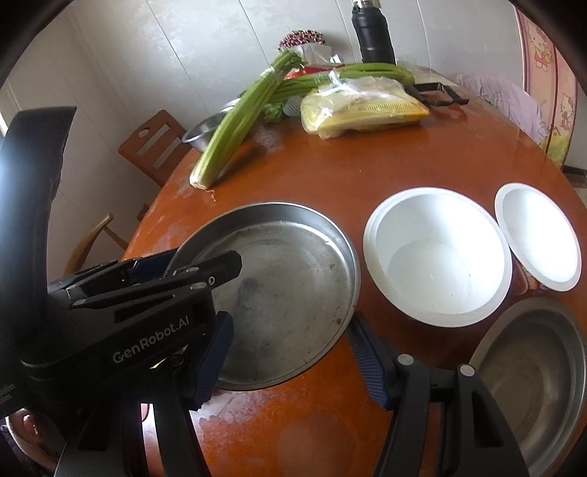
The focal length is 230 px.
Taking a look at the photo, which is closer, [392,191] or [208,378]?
[208,378]

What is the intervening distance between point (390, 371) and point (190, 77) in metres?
1.304

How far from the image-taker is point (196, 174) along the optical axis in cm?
33.5

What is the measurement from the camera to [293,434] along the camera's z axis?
128mm

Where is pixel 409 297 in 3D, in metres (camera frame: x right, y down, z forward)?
(0.092, 0.032, 0.156)

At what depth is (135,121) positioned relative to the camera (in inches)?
36.42

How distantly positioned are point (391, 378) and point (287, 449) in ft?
0.391

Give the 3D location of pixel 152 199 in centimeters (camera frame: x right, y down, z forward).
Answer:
(-82.8, -34.2, 113.1)

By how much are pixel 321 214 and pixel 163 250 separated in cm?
27.0

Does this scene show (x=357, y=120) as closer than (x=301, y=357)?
No

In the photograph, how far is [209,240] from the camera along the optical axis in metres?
0.175

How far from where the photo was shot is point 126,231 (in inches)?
37.33

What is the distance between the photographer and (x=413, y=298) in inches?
6.07

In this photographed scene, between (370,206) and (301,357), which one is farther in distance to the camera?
(370,206)

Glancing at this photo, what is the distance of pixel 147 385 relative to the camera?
6.0 cm

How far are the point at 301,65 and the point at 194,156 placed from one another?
35.2 cm

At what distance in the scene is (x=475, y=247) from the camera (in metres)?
0.127

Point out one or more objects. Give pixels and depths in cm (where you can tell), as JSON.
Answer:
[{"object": "smaller white dish", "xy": [539, 237]}, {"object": "white bowl", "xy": [437, 257], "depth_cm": 16.3}, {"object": "steel basin", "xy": [531, 382]}]
